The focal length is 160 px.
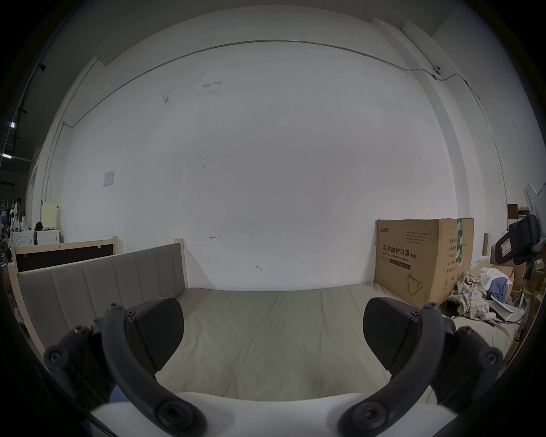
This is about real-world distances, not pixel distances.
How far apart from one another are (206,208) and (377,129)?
1.598 metres

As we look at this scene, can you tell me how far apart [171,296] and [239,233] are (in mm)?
651

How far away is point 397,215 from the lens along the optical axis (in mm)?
1100

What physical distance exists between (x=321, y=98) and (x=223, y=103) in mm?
869

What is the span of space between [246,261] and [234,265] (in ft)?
0.307

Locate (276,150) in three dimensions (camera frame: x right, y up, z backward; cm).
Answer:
(2.5, 50.5, -114.1)

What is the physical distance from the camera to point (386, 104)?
1.110 metres

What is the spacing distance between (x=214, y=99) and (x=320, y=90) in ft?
3.164

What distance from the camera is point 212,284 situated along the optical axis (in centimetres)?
113.1

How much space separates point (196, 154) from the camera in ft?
3.803

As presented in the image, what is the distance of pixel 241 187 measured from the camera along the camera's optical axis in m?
1.143

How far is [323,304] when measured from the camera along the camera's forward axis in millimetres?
852

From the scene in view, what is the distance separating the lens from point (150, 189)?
1159mm

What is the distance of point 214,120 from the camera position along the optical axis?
1.163 meters

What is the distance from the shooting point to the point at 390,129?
110.6cm

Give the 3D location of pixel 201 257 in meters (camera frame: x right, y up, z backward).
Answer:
(-0.547, -0.298, -1.138)

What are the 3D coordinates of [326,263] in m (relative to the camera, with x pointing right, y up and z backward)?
(0.391, -0.330, -1.116)

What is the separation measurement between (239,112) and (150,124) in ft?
3.240
